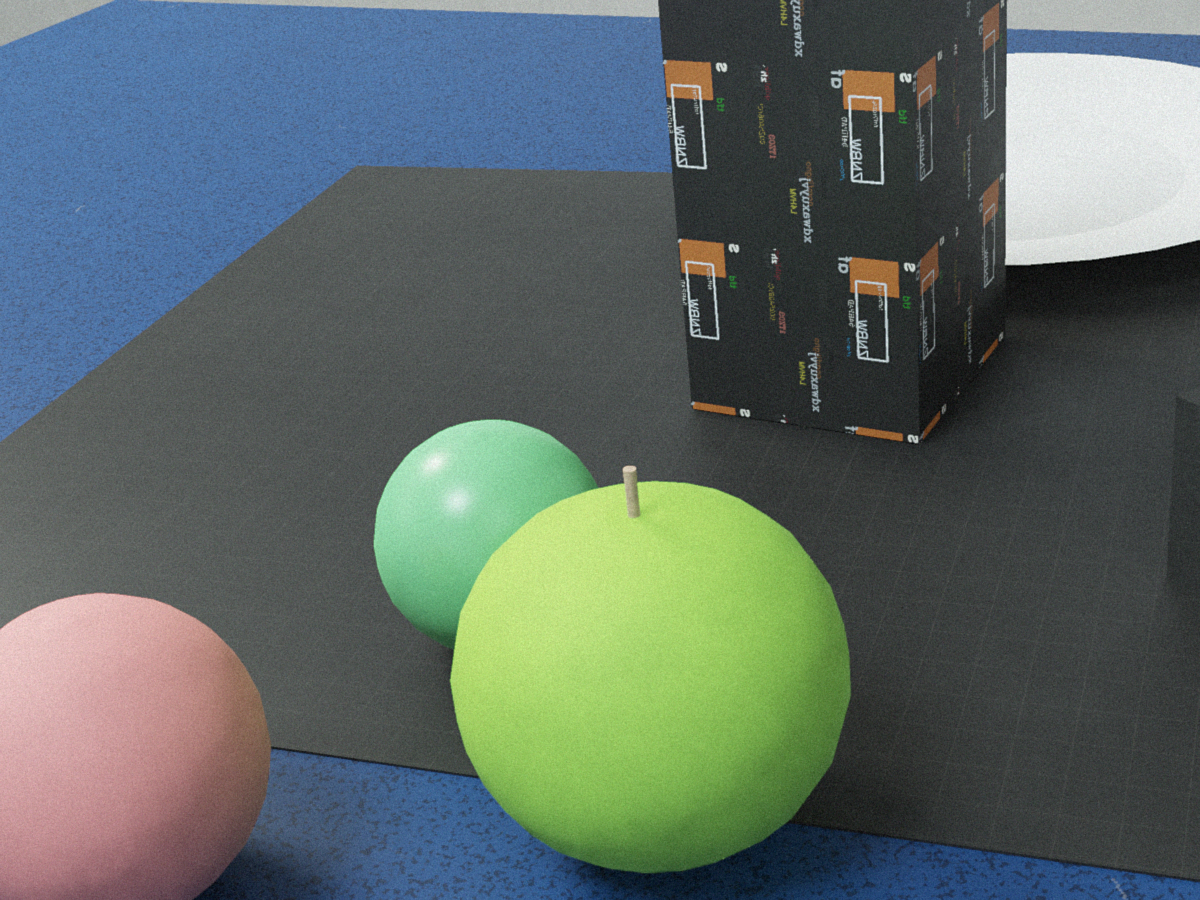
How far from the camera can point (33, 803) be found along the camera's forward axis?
1.102ft

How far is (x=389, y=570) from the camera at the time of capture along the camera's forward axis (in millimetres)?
426

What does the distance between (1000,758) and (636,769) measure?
0.101 meters

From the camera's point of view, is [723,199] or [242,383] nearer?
[723,199]

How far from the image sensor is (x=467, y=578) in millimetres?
414

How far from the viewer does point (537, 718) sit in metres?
0.336

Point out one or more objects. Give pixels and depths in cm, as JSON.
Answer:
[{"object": "ball", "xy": [124, 752], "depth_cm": 33.9}]

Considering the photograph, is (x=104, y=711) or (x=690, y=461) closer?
(x=104, y=711)

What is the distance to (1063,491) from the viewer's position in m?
0.490

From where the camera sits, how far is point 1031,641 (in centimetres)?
43.0

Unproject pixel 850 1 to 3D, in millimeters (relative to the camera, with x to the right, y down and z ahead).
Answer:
(64, -115, 469)

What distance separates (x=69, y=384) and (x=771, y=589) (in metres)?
0.352

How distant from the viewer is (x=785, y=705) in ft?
1.109

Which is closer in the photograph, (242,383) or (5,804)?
(5,804)

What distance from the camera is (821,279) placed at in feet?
1.676

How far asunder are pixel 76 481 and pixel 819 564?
0.232 m

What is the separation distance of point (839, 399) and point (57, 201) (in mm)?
418

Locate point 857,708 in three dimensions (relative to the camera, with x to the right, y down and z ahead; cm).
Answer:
(5.8, 5.9, 41.4)
